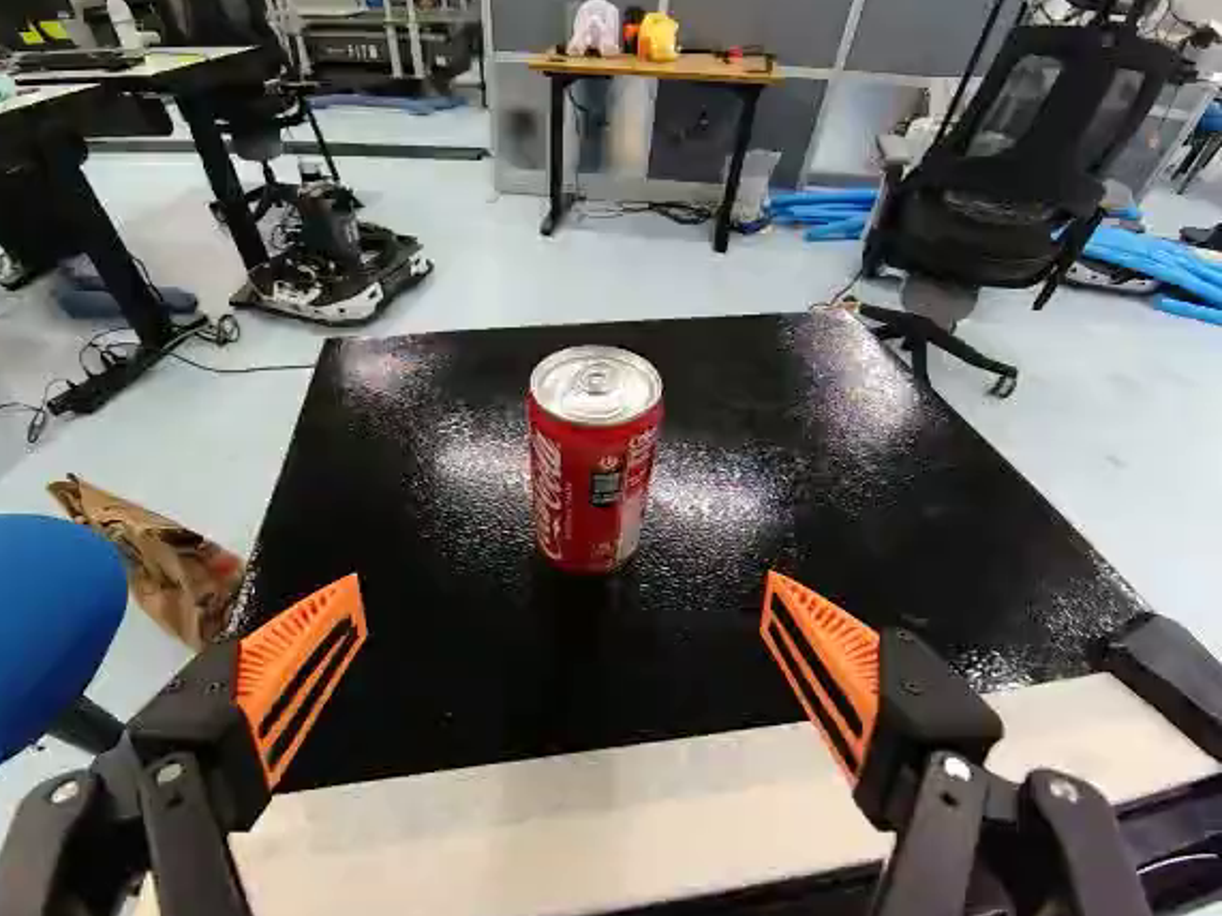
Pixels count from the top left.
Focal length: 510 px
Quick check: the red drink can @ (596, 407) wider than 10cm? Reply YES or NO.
NO.

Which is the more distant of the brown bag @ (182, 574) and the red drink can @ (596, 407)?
The brown bag.

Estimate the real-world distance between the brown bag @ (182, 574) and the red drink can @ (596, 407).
Approximately 100.1cm.

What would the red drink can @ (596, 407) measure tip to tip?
Approximately 11.0cm.

